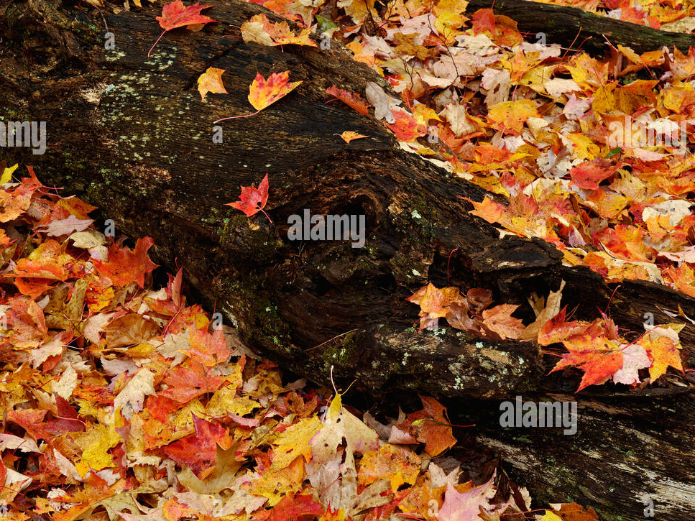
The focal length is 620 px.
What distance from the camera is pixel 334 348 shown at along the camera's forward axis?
2319 millimetres

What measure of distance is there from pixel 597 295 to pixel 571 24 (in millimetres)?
2740

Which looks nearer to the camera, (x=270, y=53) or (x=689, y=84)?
(x=270, y=53)

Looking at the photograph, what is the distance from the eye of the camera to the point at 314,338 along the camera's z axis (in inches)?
93.4

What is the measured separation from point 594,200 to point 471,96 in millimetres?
1030

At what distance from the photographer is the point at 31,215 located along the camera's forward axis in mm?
2914

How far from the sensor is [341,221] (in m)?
2.37

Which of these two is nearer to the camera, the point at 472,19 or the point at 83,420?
the point at 83,420

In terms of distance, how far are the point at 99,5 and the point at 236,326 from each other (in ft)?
5.39

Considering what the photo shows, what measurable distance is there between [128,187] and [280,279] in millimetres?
866

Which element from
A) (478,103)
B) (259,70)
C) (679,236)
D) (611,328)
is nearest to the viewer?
(611,328)

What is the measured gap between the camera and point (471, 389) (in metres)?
2.13

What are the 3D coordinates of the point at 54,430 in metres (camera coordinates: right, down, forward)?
(-1.14, 0.66, 2.39)

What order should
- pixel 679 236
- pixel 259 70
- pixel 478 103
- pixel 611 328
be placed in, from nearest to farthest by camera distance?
pixel 611 328 → pixel 259 70 → pixel 679 236 → pixel 478 103

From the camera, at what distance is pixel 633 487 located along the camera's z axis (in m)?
2.14

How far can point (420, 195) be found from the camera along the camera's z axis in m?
2.44

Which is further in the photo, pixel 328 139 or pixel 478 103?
pixel 478 103

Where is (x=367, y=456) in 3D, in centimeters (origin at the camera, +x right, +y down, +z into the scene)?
(7, 73, 233)

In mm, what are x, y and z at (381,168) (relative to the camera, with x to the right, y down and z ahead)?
(133, -359, 2437)

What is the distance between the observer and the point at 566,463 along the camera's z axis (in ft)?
7.27

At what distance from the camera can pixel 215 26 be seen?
2.93m

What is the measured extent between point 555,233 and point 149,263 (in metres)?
1.90

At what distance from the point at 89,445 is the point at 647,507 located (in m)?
2.02
